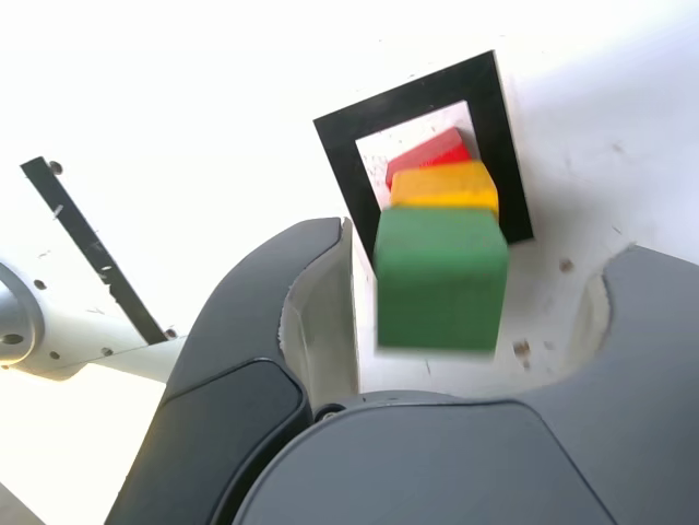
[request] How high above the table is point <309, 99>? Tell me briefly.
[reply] Measured up from the table, point <309, 99> is at 0.0 cm.
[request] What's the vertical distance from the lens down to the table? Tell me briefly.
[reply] The camera is 23.8 cm above the table.
